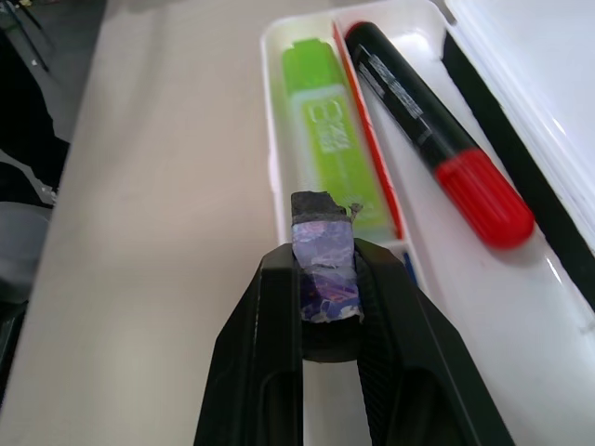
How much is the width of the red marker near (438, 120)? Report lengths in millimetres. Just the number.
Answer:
19
